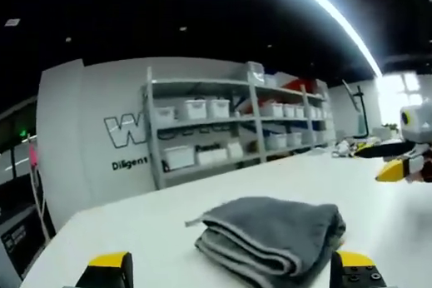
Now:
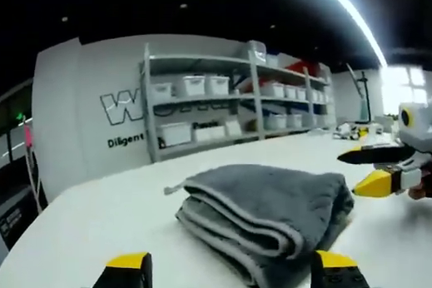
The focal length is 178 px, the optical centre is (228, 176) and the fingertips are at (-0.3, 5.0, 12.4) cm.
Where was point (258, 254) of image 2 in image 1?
[268, 274]
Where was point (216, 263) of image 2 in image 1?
[234, 282]
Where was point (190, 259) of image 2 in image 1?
[213, 282]
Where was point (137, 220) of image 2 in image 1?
[159, 250]
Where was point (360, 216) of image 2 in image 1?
[355, 233]
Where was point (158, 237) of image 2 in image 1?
[182, 265]
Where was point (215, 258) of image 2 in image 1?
[233, 279]
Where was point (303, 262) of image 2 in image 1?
[303, 277]
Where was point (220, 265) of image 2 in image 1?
[238, 283]
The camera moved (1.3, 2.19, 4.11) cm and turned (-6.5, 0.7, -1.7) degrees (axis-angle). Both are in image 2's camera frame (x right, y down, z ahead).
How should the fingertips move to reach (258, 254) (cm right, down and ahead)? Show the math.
In image 1: (268, 274)
Lens distortion: too large to triangulate
Depth ≈ 13.7 cm
Right of the camera ≈ 2.5 cm
Down from the camera ≈ 6.5 cm
From the fingertips = (right, down, depth) - fingertips = (2.5, 6.5, 13.7) - (-0.3, 5.0, 12.4) = (2.8, 1.5, 1.3) cm
If I closed now, would that point be between the fingertips? maybe
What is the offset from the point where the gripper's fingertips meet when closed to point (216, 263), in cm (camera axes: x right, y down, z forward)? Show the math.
In image 1: (234, 282)
Lens distortion: too large to triangulate
Depth ≈ 16.2 cm
Right of the camera ≈ -1.3 cm
Down from the camera ≈ 8.7 cm
From the fingertips = (right, down, depth) - fingertips = (-1.3, 8.7, 16.2) - (-0.3, 5.0, 12.4) = (-1.0, 3.7, 3.8) cm
If I closed now, would that point be between the fingertips? no
